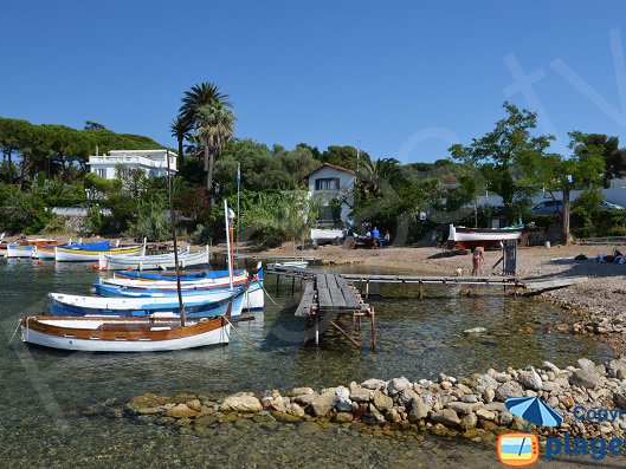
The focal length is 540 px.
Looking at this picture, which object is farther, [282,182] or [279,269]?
[282,182]

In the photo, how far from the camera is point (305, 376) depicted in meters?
14.9

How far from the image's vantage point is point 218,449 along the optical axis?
10.4 metres

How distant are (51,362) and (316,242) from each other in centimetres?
4074

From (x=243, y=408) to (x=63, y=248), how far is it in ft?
150

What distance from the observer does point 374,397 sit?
12.0 m

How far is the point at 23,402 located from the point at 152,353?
4691 mm

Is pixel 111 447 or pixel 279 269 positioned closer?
pixel 111 447

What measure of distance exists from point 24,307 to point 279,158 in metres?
50.4

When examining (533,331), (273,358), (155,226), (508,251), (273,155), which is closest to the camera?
(273,358)

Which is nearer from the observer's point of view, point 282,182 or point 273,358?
point 273,358

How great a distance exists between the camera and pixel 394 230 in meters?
55.6

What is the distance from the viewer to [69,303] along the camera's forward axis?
818 inches

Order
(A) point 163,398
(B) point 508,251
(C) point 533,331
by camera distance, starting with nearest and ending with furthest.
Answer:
1. (A) point 163,398
2. (C) point 533,331
3. (B) point 508,251

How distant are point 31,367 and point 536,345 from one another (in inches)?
632

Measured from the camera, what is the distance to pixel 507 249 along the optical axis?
31326 millimetres

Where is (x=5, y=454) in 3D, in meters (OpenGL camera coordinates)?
(-5.99, -4.28, -10.53)

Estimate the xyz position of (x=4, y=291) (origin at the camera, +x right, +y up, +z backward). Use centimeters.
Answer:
(-1802, -331, -3156)

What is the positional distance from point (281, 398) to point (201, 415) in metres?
1.80

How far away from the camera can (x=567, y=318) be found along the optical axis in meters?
22.3

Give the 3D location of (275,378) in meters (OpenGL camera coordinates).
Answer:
(-1.04, -3.96, -14.76)

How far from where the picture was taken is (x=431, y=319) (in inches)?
900

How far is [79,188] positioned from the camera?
260ft
